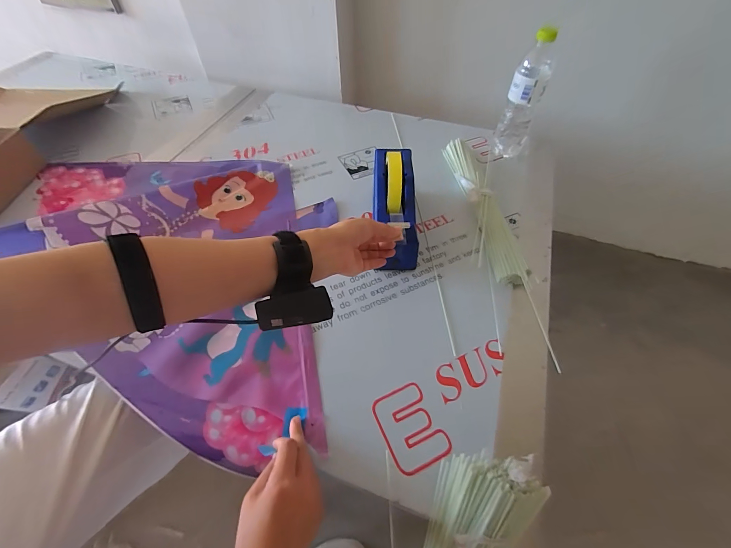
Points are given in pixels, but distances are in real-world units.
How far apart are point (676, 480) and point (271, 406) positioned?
987 millimetres

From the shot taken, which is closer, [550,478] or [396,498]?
[396,498]

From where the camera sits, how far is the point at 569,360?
3.122 ft

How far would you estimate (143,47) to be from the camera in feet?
5.141

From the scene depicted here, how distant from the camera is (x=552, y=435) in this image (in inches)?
34.67

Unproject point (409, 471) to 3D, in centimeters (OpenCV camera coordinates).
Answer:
(4.9, 22.3, 37.3)

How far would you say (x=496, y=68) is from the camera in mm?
911

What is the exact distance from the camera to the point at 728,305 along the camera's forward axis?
3.433ft

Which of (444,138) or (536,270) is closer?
(536,270)

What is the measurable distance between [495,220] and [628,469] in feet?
2.385

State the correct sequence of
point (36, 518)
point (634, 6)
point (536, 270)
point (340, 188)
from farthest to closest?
point (634, 6) > point (340, 188) > point (536, 270) > point (36, 518)

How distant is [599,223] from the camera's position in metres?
1.212

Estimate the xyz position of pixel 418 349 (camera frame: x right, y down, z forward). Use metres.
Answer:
(0.074, 0.106, 0.465)

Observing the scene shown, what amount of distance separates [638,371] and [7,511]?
129.0cm

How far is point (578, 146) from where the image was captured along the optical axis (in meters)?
1.114

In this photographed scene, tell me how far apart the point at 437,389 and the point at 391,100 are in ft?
3.378

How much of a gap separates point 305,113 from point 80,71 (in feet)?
2.481

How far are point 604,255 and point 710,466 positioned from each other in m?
0.635

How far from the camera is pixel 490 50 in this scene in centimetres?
86.9

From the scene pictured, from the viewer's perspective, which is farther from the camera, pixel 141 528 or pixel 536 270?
pixel 141 528

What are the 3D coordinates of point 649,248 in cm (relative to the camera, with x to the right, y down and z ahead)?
(100.3, -9.0, 117.0)

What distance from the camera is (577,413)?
89.3 centimetres

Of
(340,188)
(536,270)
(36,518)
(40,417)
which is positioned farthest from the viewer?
(340,188)
